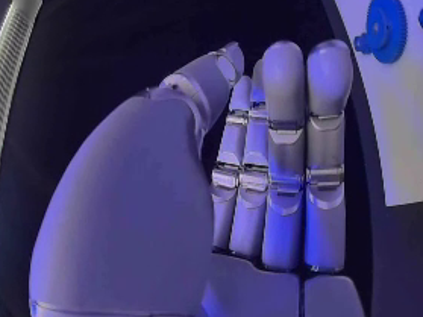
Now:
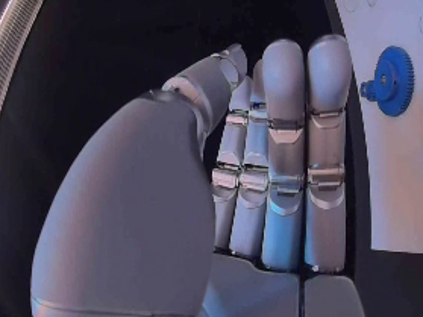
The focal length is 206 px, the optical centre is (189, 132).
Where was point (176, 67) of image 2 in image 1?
[173, 67]
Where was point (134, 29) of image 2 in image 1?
[125, 35]
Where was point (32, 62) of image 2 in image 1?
[29, 88]
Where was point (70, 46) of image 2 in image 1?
[64, 64]
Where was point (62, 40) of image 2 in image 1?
[56, 60]
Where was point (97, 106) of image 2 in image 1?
[97, 117]
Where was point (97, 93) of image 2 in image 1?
[96, 104]
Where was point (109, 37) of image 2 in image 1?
[102, 47]
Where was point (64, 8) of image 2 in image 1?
[54, 29]
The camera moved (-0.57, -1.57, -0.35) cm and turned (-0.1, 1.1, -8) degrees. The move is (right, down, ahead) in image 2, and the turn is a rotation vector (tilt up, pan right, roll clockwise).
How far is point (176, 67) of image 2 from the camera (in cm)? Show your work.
Same point in image 1: (173, 67)
Lens distortion: too large to triangulate
Estimated depth ~ 61.6 cm
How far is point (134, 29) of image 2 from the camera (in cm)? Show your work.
Same point in image 1: (125, 35)
Lens distortion: too large to triangulate
Estimated depth ~ 72.9 cm
